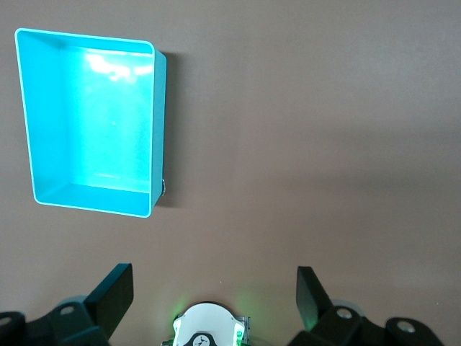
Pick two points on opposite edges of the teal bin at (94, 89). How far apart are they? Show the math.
Real span ≈ 25.6 cm
Opposite edges: (25, 121), (163, 124)
Span in pixels = sqrt((163 - 25)^2 + (124 - 121)^2) = 138 px
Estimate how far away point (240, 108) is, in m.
0.576
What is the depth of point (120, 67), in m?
0.568
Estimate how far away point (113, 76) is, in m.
0.574
